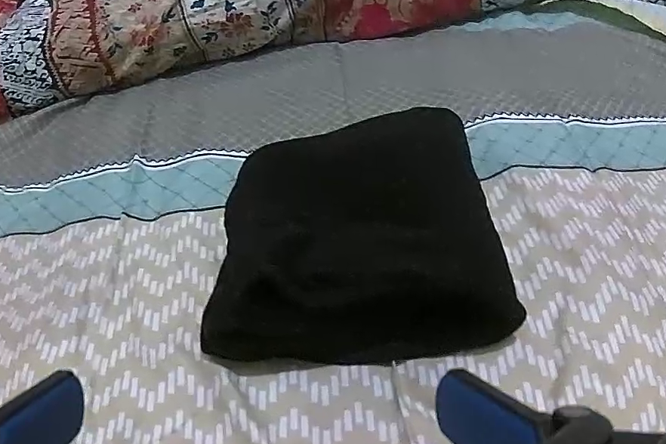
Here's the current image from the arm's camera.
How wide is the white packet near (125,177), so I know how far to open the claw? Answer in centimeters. no white packet visible
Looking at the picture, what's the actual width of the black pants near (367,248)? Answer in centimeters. 18.7 cm
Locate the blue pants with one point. no blue pants in view
